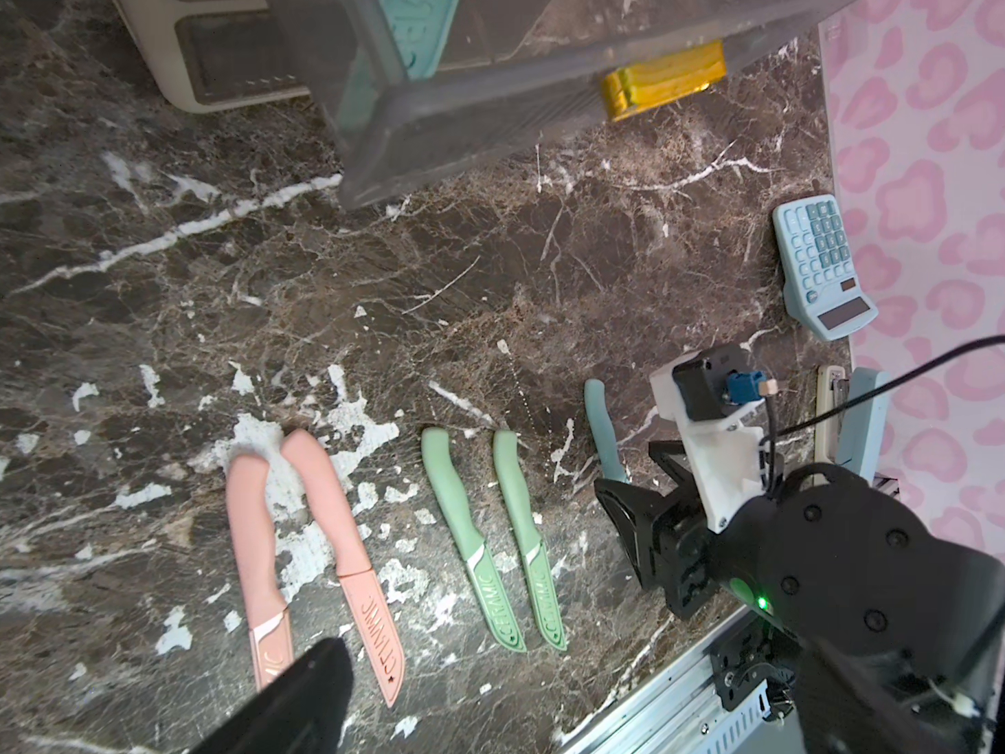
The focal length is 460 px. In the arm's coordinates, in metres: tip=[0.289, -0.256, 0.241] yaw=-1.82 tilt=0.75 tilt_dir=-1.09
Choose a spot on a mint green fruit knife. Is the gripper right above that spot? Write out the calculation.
Mint green fruit knife: at (542, 594)
Where the gripper would land: (357, 494)
Gap right in the picture ≈ 0.127 m
Gap up in the picture ≈ -0.082 m
Picture right, in the arm's axes = (cos(yaw), sin(yaw)) = (cos(-1.82), sin(-1.82)) = (-0.247, -0.969)
Picture up, in the arm's axes = (-sin(yaw), cos(yaw)) = (0.969, -0.247)
Move = gap right × picture right + gap up × picture up = 0.127 × (-0.247, -0.969) + (-0.082) × (0.969, -0.247) = (-0.111, -0.103) m
New position = tip + move = (0.289, -0.256) + (-0.111, -0.103) = (0.178, -0.359) m
Length of the move = √((-0.111)² + (-0.103)²) = 0.151 m
Lined up (within 0.02 m)? 0.151 ≥ 0.02, so no
